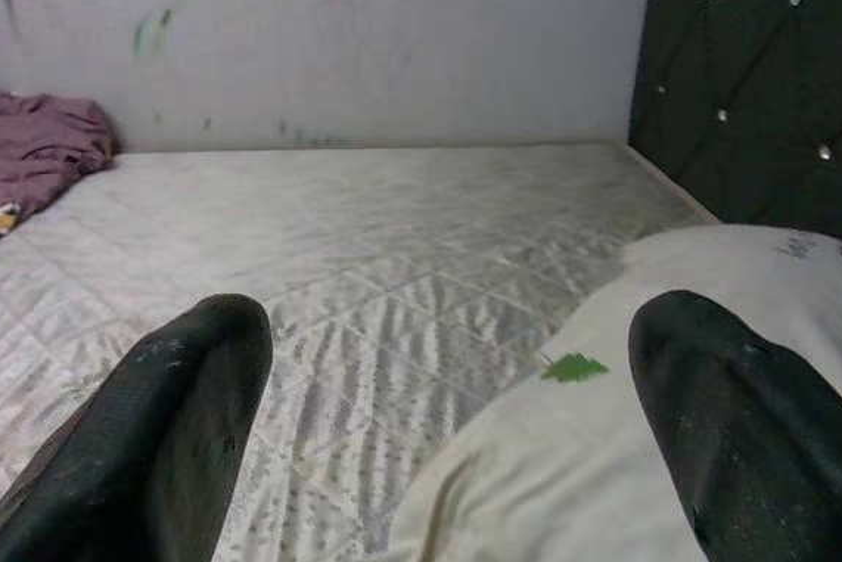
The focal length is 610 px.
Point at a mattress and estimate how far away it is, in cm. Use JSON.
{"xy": [413, 273], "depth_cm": 87.4}
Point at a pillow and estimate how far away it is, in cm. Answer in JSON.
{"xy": [540, 531], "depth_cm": 35.0}
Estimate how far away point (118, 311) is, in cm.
79.9
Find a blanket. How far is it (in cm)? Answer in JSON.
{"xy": [14, 151], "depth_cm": 125.3}
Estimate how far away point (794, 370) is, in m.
0.073
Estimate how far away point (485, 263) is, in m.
0.897
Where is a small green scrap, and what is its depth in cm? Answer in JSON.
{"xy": [574, 369], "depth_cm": 44.5}
